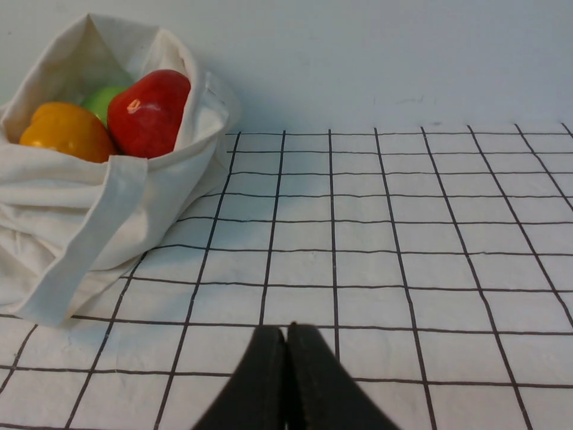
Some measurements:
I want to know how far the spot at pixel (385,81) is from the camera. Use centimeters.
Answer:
56 centimeters
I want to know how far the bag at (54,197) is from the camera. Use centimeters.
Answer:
37 centimeters
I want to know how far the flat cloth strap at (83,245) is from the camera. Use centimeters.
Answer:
31 centimeters
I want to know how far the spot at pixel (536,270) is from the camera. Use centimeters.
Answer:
39 centimeters
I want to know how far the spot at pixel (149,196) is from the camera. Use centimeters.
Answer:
37 centimeters
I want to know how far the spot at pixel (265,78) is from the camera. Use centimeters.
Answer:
56 centimeters
